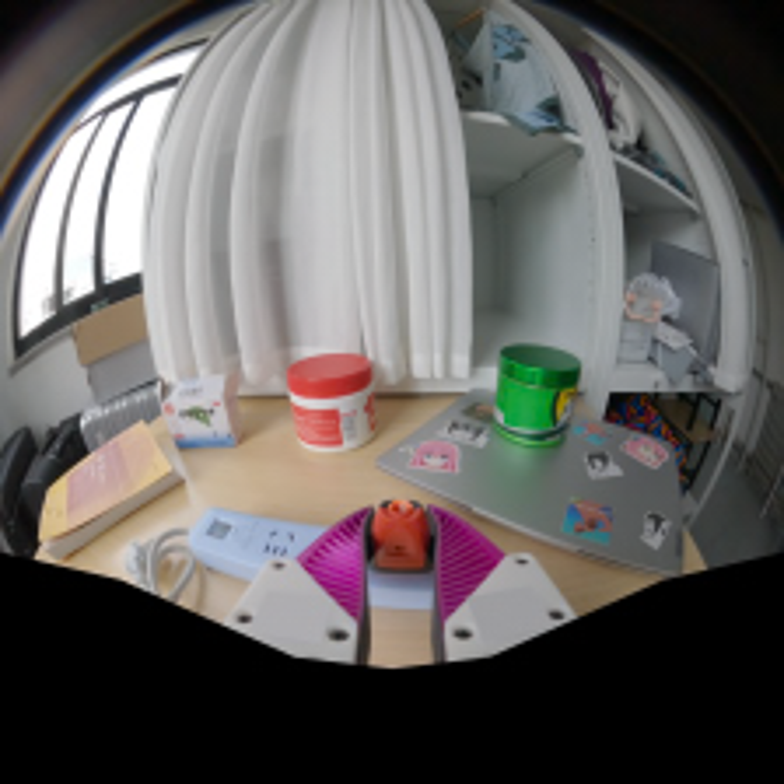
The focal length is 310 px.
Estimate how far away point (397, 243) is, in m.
0.331
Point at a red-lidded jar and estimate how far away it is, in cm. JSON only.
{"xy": [330, 397], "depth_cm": 30.2}
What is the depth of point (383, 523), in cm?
11.6
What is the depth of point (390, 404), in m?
0.437
